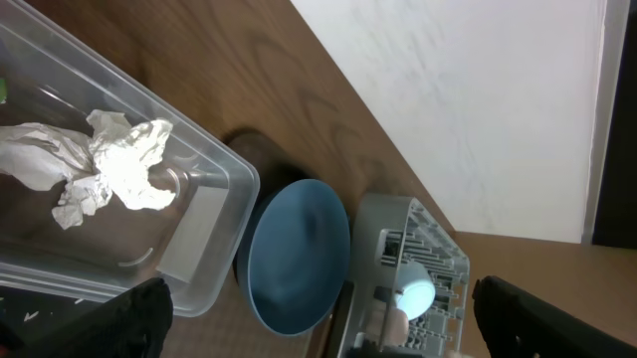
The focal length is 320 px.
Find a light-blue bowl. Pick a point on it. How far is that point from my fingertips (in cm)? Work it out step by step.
Where the fingertips would meet: pixel (317, 294), depth ~ 9.5 cm
Light-blue bowl: pixel (293, 257), depth ~ 47.4 cm
Forward = object depth - fingertip depth = 47.4 - 9.5 = 37.9 cm
Right of the fingertips ~ -4.0 cm
Down from the fingertips ~ 7.9 cm
Straight-line distance = sqrt(forward**2 + right**2 + down**2) = sqrt(37.9**2 + (-4.0)**2 + 7.9**2) = 38.9 cm
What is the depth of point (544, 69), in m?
0.447
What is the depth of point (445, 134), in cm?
65.4
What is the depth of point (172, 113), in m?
0.231
